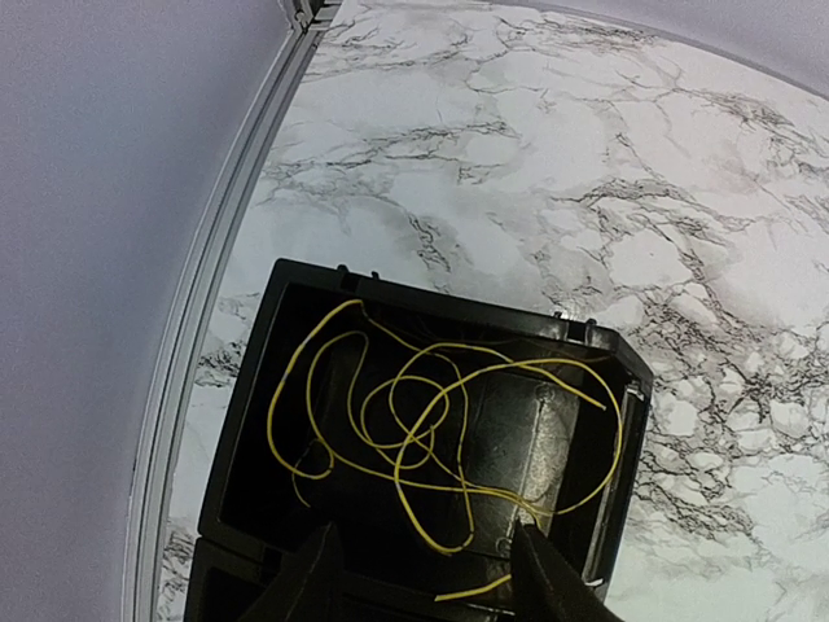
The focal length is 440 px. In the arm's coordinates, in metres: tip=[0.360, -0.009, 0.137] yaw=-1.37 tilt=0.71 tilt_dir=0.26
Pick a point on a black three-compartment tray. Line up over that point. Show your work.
Black three-compartment tray: pixel (539, 441)
Going straight down, the gripper lands at: (441, 490)
Offset right in the image ≈ 0.053 m
Offset up in the image ≈ 0.025 m
Image right, in the arm's axes = (cos(yaw), sin(yaw)) = (cos(-1.37), sin(-1.37)) = (0.199, -0.980)
Image up, in the arm's axes = (-sin(yaw), cos(yaw)) = (0.980, 0.199)
Move = offset right · image right + offset up · image up = 0.053 · (0.199, -0.980) + 0.025 · (0.980, 0.199) = (0.035, -0.047) m
New position = tip + move = (0.360, -0.009) + (0.035, -0.047) = (0.395, -0.056) m
Distance to move = √(0.035² + (-0.047)²) = 0.059 m
Lined up before the move (within 0.02 m)? 0.059 ≥ 0.02, so no
